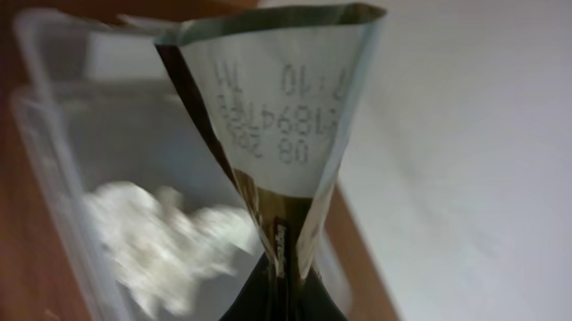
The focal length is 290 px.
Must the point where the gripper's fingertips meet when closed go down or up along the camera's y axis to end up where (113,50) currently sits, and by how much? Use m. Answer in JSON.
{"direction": "up", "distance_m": 0.141}

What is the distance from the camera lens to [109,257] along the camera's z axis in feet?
0.842

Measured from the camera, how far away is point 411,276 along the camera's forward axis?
18.07 inches

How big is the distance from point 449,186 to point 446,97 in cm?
12.1

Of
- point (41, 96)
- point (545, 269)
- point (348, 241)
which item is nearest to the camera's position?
point (41, 96)

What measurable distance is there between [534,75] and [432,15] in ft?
0.453

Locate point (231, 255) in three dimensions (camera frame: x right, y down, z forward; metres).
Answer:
(-0.063, 0.108, 0.331)

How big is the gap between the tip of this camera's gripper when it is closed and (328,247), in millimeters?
375

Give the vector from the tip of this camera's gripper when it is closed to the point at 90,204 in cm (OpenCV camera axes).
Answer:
(-18.1, 0.6, 17.0)

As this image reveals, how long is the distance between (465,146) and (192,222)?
347mm

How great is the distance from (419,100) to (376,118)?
68 mm

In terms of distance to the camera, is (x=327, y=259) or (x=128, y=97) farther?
(x=327, y=259)

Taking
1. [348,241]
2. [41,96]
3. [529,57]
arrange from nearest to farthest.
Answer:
[41,96] → [529,57] → [348,241]

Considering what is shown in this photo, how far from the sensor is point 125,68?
308mm

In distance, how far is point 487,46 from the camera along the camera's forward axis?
1.112ft

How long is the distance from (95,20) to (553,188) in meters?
0.576

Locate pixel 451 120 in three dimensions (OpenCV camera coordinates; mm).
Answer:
(216, -54, 380)

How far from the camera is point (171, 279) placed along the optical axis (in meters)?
0.262

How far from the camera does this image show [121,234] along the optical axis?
0.260 m

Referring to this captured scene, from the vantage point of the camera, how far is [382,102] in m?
0.438

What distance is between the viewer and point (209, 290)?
310mm

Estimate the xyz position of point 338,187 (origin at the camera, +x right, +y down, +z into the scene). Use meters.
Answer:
(0.091, 0.047, 0.521)

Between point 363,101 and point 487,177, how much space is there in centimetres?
20.1

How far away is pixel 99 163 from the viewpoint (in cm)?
29.3

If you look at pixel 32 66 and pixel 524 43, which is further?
pixel 524 43

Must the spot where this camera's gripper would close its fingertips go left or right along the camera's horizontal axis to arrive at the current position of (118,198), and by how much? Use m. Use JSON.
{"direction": "left", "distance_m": 0.157}

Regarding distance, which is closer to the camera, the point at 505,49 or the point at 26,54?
the point at 26,54
